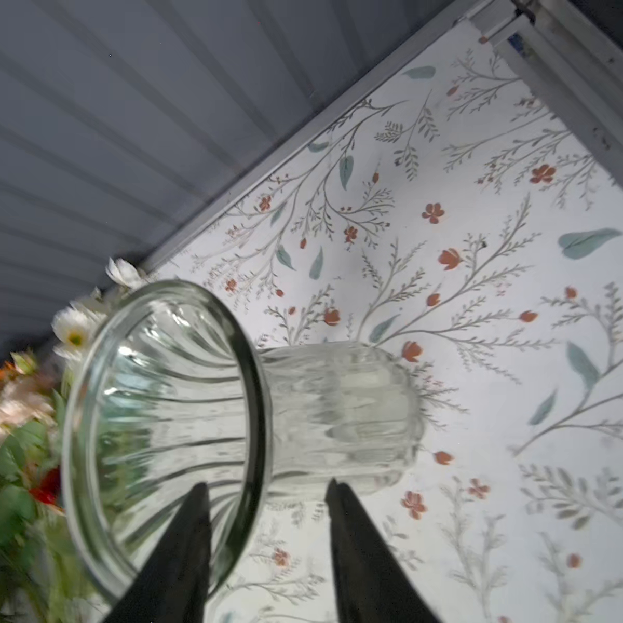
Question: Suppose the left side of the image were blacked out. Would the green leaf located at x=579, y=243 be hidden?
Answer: no

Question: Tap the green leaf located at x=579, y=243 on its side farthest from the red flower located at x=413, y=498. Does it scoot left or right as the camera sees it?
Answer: left

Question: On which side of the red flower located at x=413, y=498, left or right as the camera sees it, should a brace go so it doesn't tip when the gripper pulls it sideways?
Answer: left

